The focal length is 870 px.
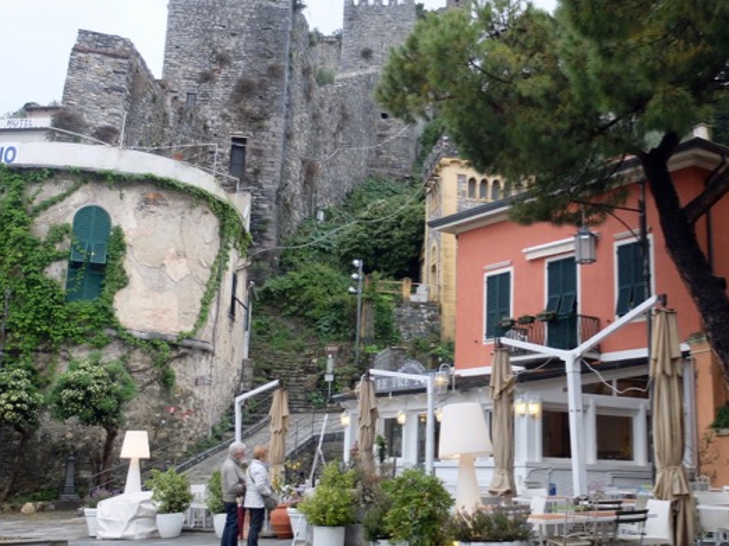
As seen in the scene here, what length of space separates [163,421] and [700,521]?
564 inches

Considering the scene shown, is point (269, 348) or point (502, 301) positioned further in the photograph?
point (269, 348)

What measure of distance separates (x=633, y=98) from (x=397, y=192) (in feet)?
115

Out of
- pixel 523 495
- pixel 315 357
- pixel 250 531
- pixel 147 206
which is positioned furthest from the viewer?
pixel 315 357

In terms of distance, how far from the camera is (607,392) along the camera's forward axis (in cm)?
1611

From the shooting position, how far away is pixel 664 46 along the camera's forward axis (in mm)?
9153

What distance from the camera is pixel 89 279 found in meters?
20.5

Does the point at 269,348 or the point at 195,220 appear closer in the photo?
the point at 195,220

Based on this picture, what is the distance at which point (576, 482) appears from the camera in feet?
32.4

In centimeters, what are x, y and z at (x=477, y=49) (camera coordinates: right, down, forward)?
(149, -294, 1138)

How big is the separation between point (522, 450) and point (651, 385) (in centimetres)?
478

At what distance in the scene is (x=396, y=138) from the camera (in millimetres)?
49007

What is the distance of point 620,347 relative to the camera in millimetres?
15316

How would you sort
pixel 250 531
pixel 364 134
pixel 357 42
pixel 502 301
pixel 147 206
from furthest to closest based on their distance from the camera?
1. pixel 357 42
2. pixel 364 134
3. pixel 147 206
4. pixel 502 301
5. pixel 250 531

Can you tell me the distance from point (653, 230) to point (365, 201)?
28.4 metres

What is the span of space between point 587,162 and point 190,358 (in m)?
12.6

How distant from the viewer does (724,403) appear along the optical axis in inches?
493

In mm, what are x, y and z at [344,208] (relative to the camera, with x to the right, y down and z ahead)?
(-927, -3156, 42558)

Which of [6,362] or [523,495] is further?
[6,362]

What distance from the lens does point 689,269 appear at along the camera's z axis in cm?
1055

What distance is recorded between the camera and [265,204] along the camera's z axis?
114 feet

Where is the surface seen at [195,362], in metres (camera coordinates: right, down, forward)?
(-4.08, 2.19, 21.51)

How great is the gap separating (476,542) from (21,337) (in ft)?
51.1
